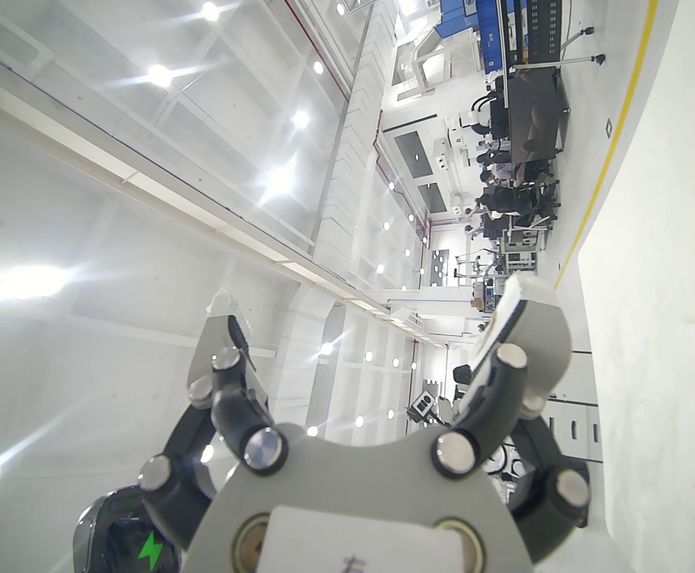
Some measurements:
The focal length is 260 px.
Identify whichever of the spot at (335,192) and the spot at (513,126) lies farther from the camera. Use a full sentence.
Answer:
Measured from the camera, the farther of the spot at (335,192) and the spot at (513,126) is the spot at (335,192).
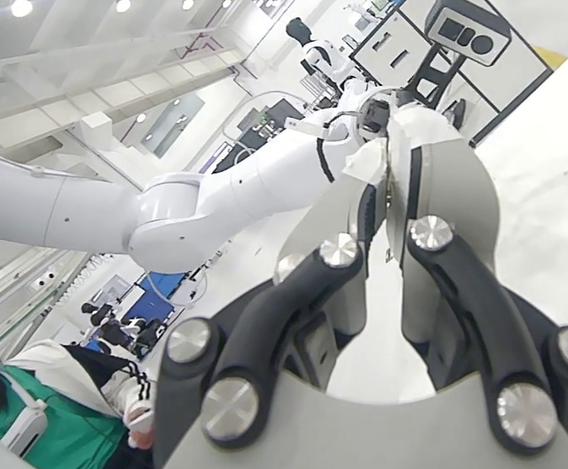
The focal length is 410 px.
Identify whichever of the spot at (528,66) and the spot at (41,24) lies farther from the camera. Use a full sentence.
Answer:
Measured from the camera, the farther of the spot at (528,66) and the spot at (41,24) is the spot at (41,24).
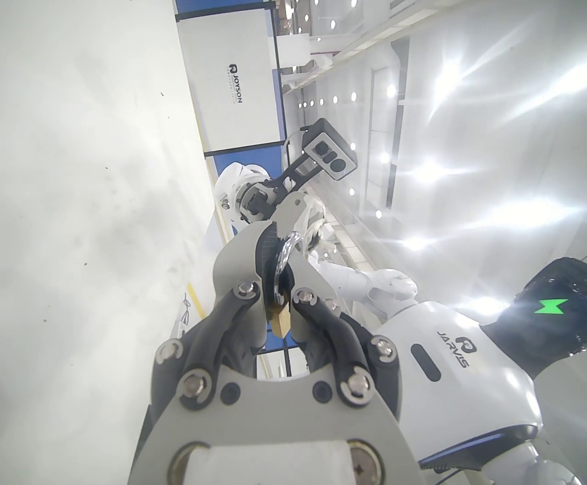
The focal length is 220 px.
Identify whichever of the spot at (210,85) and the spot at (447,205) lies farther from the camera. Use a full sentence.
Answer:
Measured from the camera, the farther of the spot at (210,85) and the spot at (447,205) is the spot at (447,205).
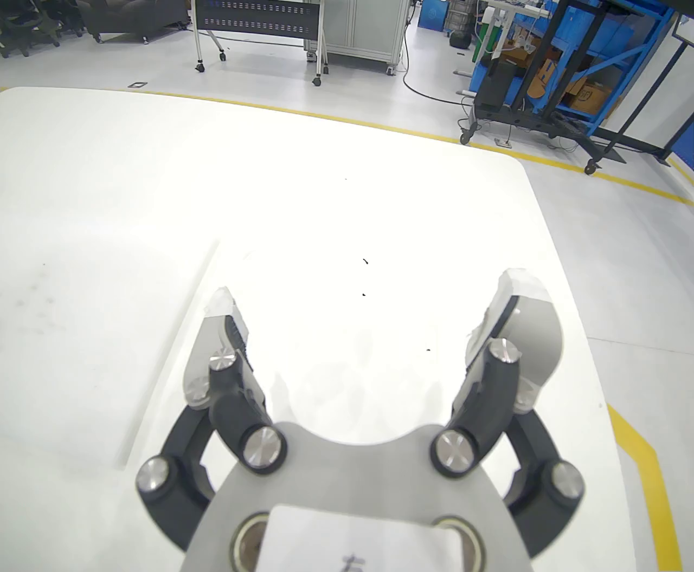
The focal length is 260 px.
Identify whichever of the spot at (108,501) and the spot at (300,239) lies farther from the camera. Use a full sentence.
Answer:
Measured from the camera, the farther of the spot at (108,501) and the spot at (300,239) is the spot at (300,239).
